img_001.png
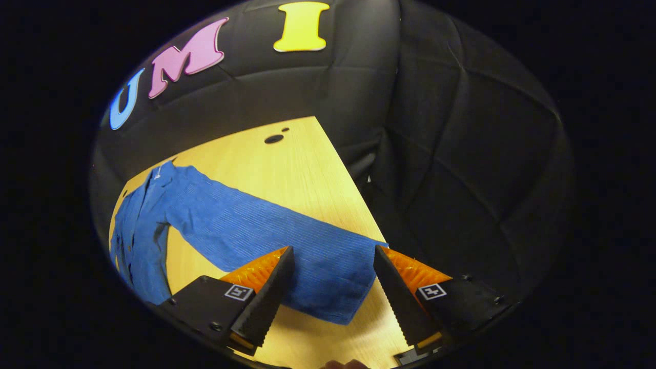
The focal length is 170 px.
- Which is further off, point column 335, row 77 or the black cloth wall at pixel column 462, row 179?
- point column 335, row 77
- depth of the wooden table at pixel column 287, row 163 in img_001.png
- Roughly 12.4 in from the viewpoint.
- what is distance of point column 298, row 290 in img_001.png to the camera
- Looks like 5.3 in.
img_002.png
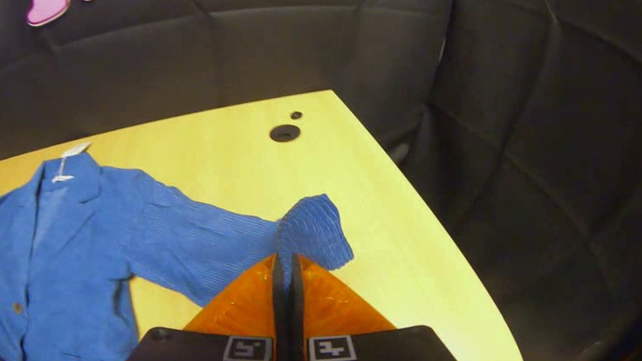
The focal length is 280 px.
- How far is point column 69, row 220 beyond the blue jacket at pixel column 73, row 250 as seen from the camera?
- 1.5 in behind.
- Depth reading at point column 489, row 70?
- Roughly 19.4 in from the viewpoint.
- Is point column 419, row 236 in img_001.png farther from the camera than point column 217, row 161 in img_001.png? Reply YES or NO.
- YES.
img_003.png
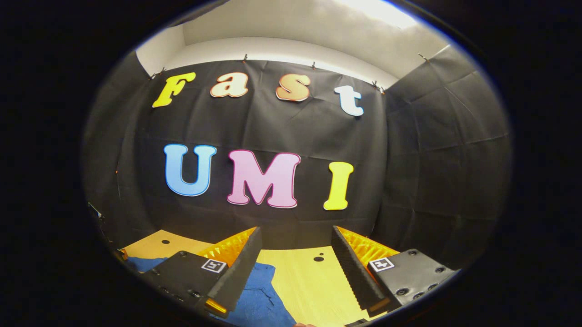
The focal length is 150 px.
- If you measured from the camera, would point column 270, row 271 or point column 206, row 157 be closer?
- Point column 270, row 271, I think.
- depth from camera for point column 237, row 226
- About 26.3 in from the camera.
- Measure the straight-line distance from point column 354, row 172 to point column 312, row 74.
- Around 32.5 in.
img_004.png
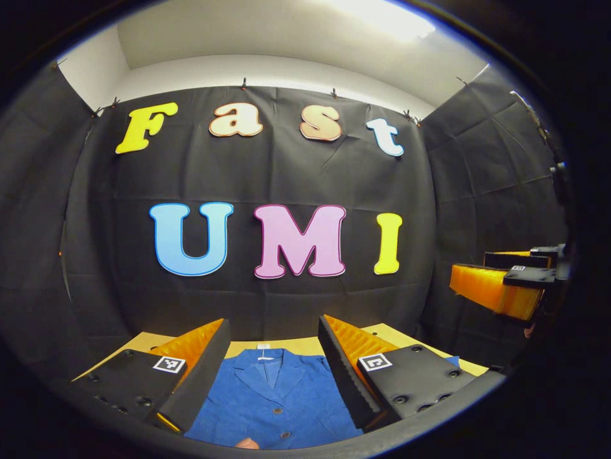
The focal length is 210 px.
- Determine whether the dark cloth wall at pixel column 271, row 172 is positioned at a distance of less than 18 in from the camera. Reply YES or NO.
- NO.
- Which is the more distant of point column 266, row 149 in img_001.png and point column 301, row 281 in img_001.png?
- I think point column 266, row 149 in img_001.png.
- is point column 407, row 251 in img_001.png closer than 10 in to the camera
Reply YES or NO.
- NO.
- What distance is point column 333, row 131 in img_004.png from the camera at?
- Estimated at 32.1 in.
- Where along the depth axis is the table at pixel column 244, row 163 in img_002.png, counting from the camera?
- The table at pixel column 244, row 163 in img_002.png sits about 15.5 in away.
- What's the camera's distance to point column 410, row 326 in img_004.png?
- Its depth is about 34.9 in.
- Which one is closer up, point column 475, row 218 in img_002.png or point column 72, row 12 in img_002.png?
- Point column 72, row 12 in img_002.png is the nearer one.
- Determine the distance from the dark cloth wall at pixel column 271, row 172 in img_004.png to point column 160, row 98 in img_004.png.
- Close to 30.5 in.
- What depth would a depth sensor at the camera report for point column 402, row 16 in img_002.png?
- 19.6 in from the camera.
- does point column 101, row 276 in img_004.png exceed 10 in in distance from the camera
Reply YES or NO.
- YES.
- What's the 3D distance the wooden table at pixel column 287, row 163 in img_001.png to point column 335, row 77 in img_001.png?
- About 15.8 in.
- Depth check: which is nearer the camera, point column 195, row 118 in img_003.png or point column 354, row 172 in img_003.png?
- The nearer one is point column 195, row 118 in img_003.png.
